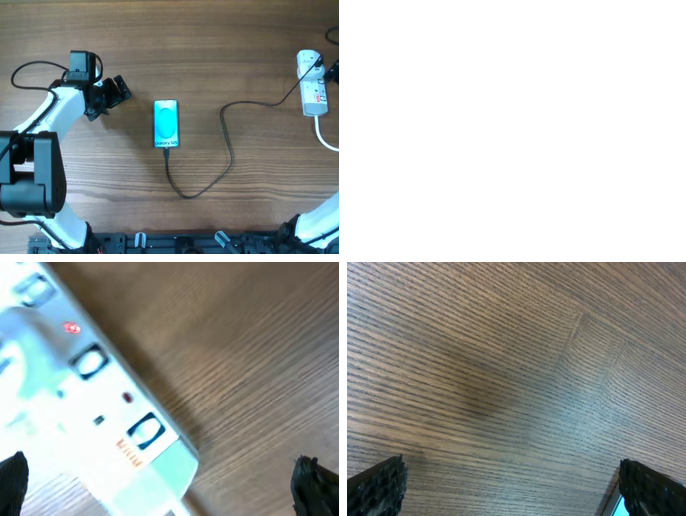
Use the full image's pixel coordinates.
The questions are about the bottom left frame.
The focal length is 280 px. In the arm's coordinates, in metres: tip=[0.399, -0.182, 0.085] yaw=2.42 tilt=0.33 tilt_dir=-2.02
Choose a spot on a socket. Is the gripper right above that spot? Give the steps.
Socket: at (74, 379)
Going straight down, the gripper lands at: (173, 406)
Gap right in the picture ~ -0.058 m
Gap up in the picture ~ 0.021 m
Picture right, in the arm's axes = (cos(yaw), sin(yaw)) = (cos(2.42), sin(2.42)) = (-0.751, 0.661)
Picture up, in the arm's axes = (-sin(yaw), cos(yaw)) = (-0.661, -0.751)
Move = gap right * picture right + gap up * picture up = -0.058 * (-0.751, 0.661) + 0.021 * (-0.661, -0.751) = (0.030, -0.054) m
Goal = tip + move = (0.399, -0.182) + (0.030, -0.054) = (0.429, -0.236) m
Length of the move = sqrt(0.030**2 + (-0.054)**2) = 0.062 m
Lined up (within 0.02 m)? 0.062 >= 0.02, so no
